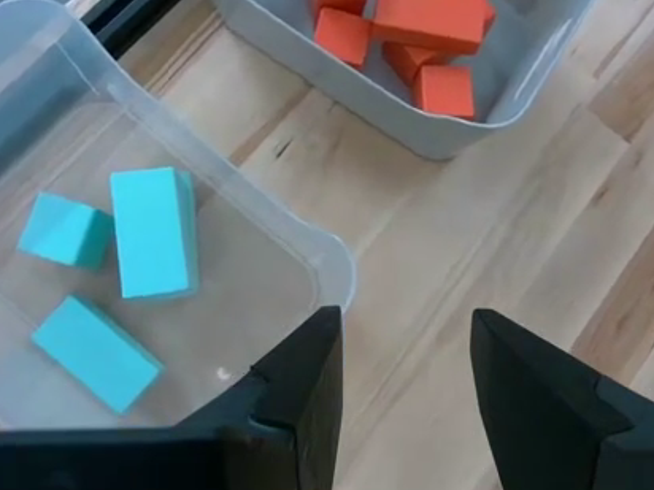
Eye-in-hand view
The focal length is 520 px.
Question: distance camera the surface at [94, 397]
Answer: 0.279 m or so.

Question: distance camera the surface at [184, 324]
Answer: 0.290 m or so.

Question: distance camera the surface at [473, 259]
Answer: 0.301 m or so.

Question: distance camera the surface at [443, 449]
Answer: 0.284 m or so.

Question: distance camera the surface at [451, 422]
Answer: 0.286 m or so.

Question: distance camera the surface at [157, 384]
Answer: 0.285 m or so.

